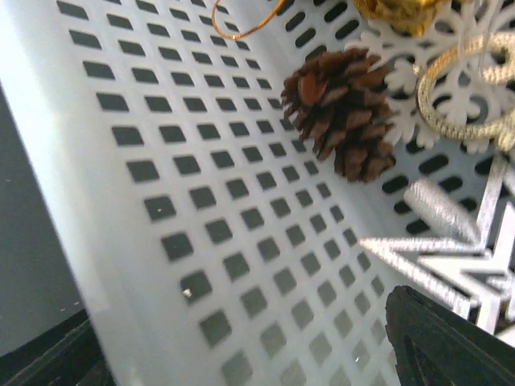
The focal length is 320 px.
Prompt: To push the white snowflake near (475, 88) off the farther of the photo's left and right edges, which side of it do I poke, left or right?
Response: right

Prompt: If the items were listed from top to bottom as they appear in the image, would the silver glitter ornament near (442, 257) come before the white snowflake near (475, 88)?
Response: no

